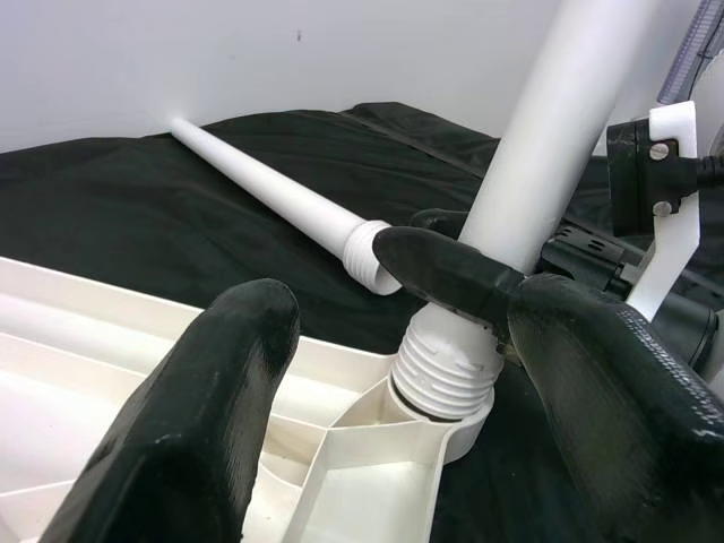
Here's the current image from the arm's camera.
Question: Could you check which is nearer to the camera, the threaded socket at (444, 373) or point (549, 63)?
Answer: Point (549, 63)

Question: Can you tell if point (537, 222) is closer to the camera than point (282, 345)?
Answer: No

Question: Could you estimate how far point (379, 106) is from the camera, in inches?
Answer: Approx. 30.1 in

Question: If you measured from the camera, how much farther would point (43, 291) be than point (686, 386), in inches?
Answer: Approx. 9.6 in

